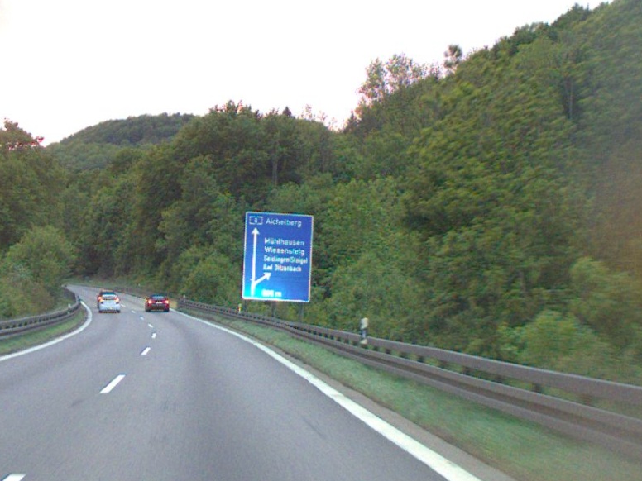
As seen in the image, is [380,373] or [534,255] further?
[534,255]

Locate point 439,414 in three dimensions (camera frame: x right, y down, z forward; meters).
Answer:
(1.55, 2.18, 17.53)

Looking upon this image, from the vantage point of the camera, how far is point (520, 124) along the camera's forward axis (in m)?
45.6

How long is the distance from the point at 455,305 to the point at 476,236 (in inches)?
158

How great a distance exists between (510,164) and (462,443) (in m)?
29.1

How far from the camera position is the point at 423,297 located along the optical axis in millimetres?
54591

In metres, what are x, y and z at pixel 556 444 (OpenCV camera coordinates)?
(2.24, 1.86, 12.82)

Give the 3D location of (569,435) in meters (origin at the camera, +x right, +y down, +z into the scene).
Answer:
(2.53, 1.91, 13.74)

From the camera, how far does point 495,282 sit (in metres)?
41.7

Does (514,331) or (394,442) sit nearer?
(394,442)

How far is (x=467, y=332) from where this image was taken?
41.8 metres

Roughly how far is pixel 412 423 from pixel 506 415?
1919mm

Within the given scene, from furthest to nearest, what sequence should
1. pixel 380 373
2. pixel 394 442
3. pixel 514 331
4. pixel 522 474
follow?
1. pixel 514 331
2. pixel 380 373
3. pixel 394 442
4. pixel 522 474

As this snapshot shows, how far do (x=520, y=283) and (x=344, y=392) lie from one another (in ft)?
55.7

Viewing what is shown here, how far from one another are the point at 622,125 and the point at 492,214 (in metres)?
4.67

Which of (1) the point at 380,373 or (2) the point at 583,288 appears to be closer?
(1) the point at 380,373

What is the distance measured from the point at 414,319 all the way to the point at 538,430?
40.2 m

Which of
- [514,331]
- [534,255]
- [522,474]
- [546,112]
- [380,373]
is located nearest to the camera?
[522,474]

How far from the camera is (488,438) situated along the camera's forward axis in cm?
1413

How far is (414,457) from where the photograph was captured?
45.7 ft

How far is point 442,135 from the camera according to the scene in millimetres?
50848

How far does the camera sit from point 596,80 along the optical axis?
42357 millimetres

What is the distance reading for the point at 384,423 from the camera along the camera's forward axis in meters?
18.1
